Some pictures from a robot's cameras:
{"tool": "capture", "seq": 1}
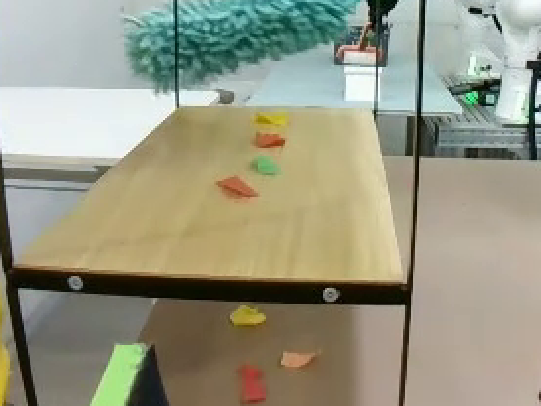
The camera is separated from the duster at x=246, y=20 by 78cm.
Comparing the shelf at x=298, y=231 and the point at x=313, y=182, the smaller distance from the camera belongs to the shelf at x=298, y=231.
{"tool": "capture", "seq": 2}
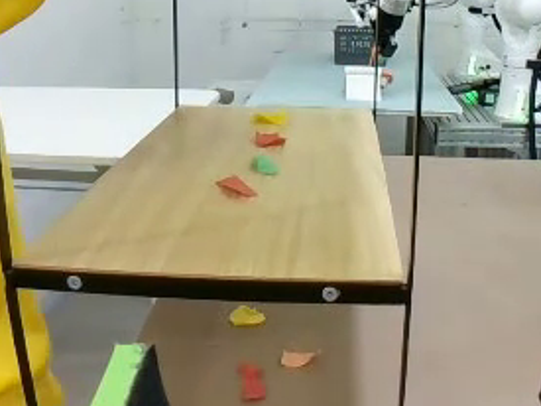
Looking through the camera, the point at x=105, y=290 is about 35cm away.
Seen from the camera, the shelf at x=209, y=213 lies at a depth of 42cm.
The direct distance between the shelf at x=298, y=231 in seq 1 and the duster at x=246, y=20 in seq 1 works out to 44cm.
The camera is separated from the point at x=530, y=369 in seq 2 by 53cm.
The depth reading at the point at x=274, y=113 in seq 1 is 67cm.
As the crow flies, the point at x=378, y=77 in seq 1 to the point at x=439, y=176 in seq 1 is 122cm.
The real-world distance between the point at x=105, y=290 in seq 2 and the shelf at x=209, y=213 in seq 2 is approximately 9cm.
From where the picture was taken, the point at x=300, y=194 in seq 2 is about 45cm away.
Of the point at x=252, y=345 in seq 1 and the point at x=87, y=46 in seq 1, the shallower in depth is the point at x=252, y=345 in seq 1.
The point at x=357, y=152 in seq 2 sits 54cm from the camera.
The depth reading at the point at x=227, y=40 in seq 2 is 355cm.
